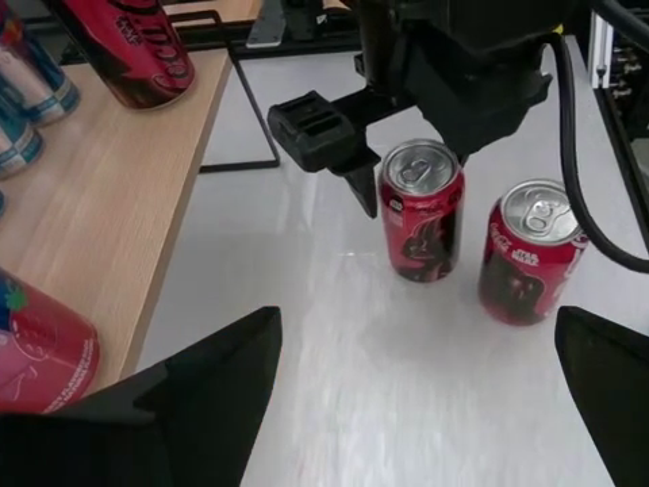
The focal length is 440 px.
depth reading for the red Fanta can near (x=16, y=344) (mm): 167
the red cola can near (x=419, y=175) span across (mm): 58
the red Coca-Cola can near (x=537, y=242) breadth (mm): 58
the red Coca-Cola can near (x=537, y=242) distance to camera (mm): 272
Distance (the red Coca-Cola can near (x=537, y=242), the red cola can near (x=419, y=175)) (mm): 91
